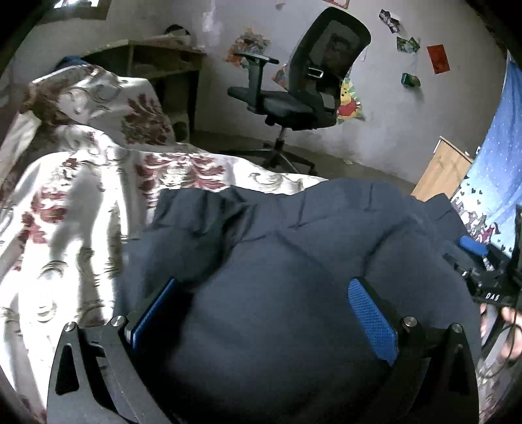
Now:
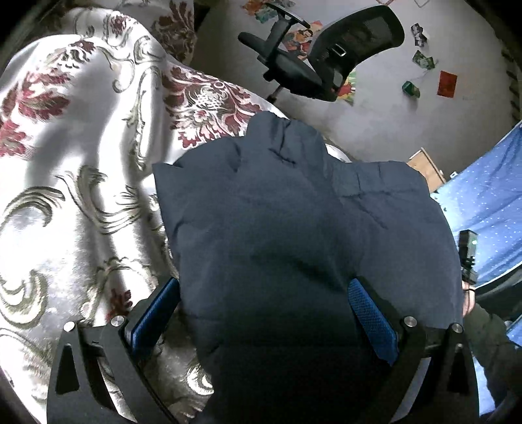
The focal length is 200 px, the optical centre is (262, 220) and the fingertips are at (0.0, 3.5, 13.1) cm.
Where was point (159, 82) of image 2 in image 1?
[126, 178]
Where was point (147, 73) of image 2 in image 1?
[116, 175]
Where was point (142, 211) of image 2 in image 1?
[119, 271]
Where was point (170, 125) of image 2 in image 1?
[146, 206]
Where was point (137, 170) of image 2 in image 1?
[119, 245]
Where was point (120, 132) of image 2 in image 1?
[107, 221]
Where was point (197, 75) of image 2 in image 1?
[166, 156]
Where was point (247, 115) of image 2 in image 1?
[208, 180]
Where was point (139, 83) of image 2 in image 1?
[113, 182]
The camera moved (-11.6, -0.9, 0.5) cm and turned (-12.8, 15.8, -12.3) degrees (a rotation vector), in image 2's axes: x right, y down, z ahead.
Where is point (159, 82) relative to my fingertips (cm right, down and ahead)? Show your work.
In image 1: (126, 178)
Lens distortion: too large to triangulate
Estimated depth: about 13.8 cm
Right of the camera: about -9.8 cm
Down from the camera: about -13.1 cm
Offset = (right, down, depth) - fingertips = (-9.8, -13.1, 13.8) - (0.0, 3.5, 13.1) = (-9.8, -16.6, 0.7) cm
Between the fingers? no
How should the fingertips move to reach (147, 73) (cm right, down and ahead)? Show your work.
In image 1: (116, 175)
Lens distortion: too large to triangulate
Estimated depth: about 12.5 cm
Right of the camera: about -10.7 cm
Down from the camera: about -13.6 cm
Offset = (right, down, depth) - fingertips = (-10.7, -13.6, 12.5) - (0.0, 3.5, 13.1) = (-10.7, -17.1, -0.6) cm
Between the fingers? no
